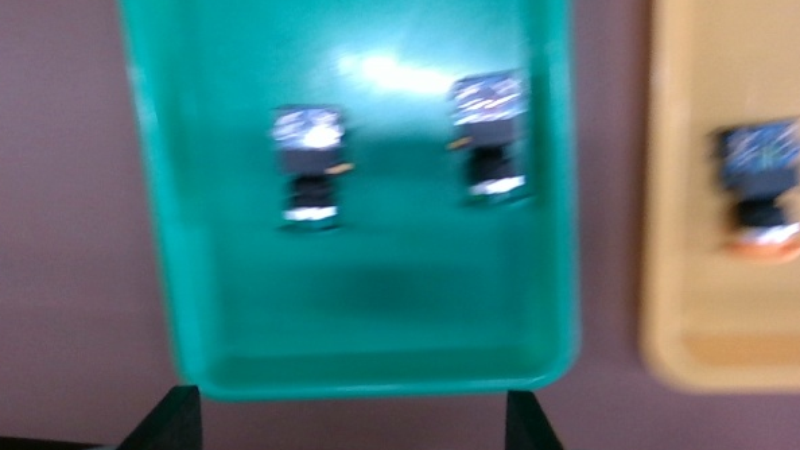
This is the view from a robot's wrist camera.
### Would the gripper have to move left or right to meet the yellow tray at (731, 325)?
right

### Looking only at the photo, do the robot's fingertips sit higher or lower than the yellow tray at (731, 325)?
lower

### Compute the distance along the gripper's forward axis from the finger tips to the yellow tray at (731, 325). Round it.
6 inches

